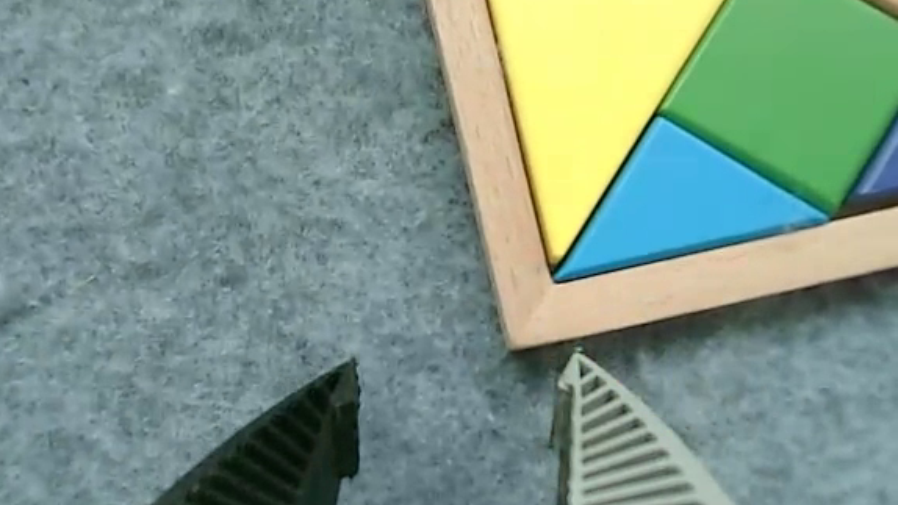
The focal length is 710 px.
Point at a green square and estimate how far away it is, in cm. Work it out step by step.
Pixel: (789, 83)
Edges: (710, 26), (885, 131)
Size in the image = √((885 - 710)² + (131 - 26)²) = 204 px
Actual size ≈ 3.5 cm
Depth = focal length · actual size / size in the image = 710 · 3.5 / 204 = 12.2 cm
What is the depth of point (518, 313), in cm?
12.7
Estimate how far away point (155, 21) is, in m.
0.14
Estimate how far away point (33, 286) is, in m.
0.14
